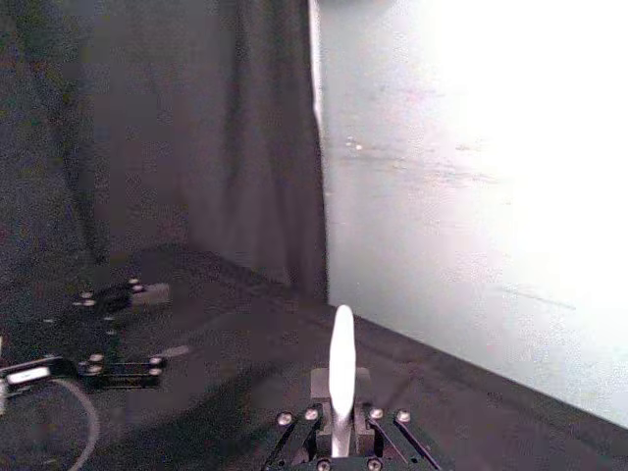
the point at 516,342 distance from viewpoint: 0.70 metres
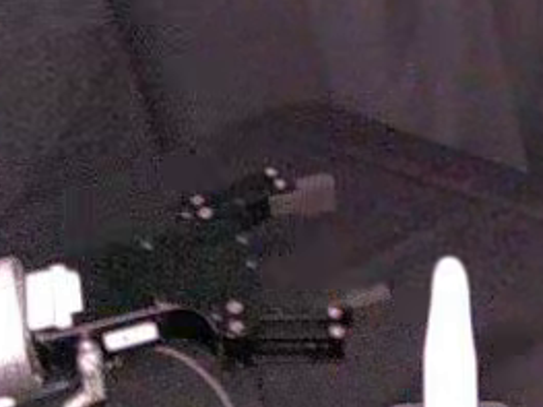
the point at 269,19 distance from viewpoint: 0.84 metres
